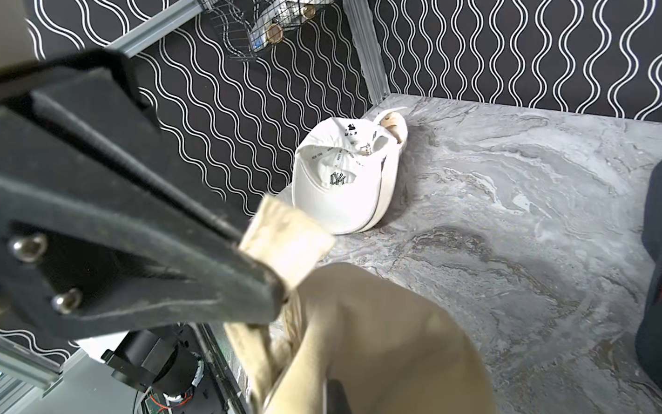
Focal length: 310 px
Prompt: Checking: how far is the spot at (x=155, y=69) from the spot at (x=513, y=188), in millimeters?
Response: 684mm

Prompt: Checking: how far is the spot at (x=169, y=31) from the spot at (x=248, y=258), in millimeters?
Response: 662mm

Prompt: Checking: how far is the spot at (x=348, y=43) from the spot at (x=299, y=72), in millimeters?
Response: 179mm

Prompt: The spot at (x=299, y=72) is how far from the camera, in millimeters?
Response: 814mm

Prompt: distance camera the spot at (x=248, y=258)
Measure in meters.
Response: 0.078m

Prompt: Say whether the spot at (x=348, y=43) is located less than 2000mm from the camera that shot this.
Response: yes

